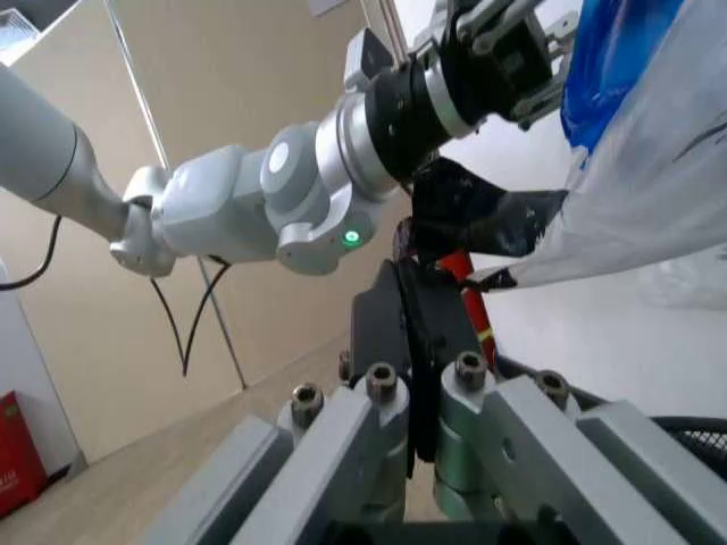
- depth from camera for the spot at pixel x=470, y=404
A) 8.8 centimetres
B) 14.0 centimetres
- A)
- Is the spot at pixel x=548, y=439 nearer to the camera than the spot at pixel x=470, y=460, or the other way round?
A) the spot at pixel x=470, y=460
B) the spot at pixel x=548, y=439
- B)
- need distance the spot at pixel x=369, y=219 to the spot at pixel x=470, y=460
A) 14.4 centimetres
B) 62.5 centimetres
C) 38.3 centimetres
D) 23.5 centimetres
- D)
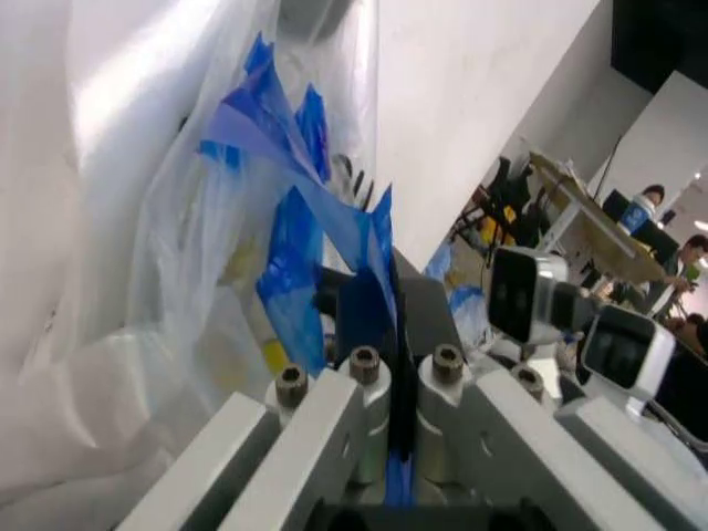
- depth from camera for the spot at pixel x=427, y=360
A) 24.3 centimetres
B) 14.9 centimetres
C) 9.1 centimetres
- C)
- Is the spot at pixel x=44, y=113 nearer to the camera than the spot at pixel x=513, y=472, or the other way round?
A) the spot at pixel x=513, y=472
B) the spot at pixel x=44, y=113
- A)
- need distance the spot at pixel x=475, y=428 to the spot at pixel x=44, y=113
A) 26.6 centimetres
B) 7.0 centimetres
C) 13.6 centimetres
D) 52.1 centimetres
- A)
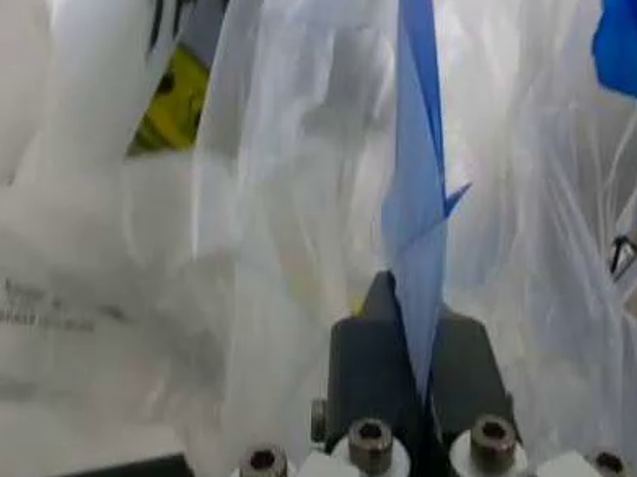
- depth from camera for the spot at pixel x=4, y=5
A) 32.6 centimetres
B) 17.1 centimetres
- A)
- Is the spot at pixel x=8, y=150 nearer to the camera than the spot at pixel x=380, y=365, or the other way round?
A) the spot at pixel x=8, y=150
B) the spot at pixel x=380, y=365
- B)
- need distance the spot at pixel x=369, y=365 to the spot at pixel x=411, y=404
In cm, please.
- 1.2 centimetres
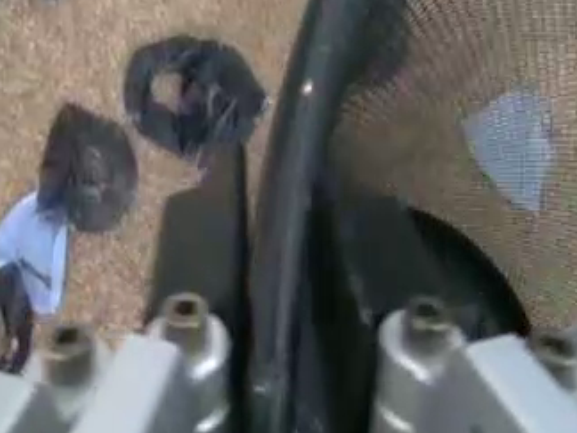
- depth from camera for the spot at pixel x=18, y=102
A) 66.1 centimetres
B) 33.6 centimetres
- B)
- Is the spot at pixel x=54, y=243 nearer to the camera than the spot at pixel x=576, y=118, or the other way round?
A) the spot at pixel x=54, y=243
B) the spot at pixel x=576, y=118
- A)
- need distance the spot at pixel x=54, y=243 to the spot at pixel x=565, y=129
A) 57.2 centimetres
B) 98.8 centimetres
C) 33.1 centimetres
D) 170.5 centimetres
- C)
